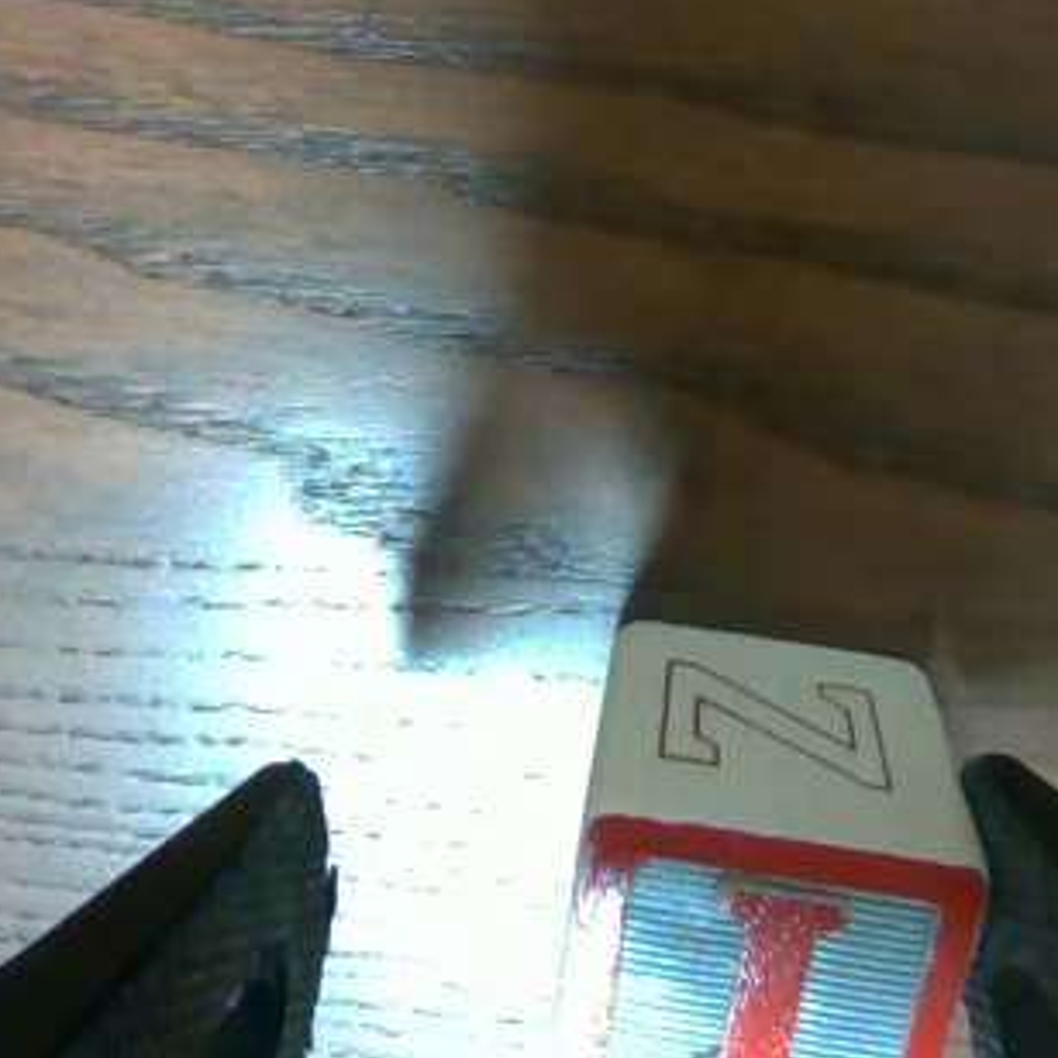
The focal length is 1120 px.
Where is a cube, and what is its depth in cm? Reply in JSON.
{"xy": [784, 866], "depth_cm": 8.0}
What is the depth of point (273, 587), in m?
0.111
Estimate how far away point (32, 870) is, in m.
0.124
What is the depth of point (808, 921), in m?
0.080
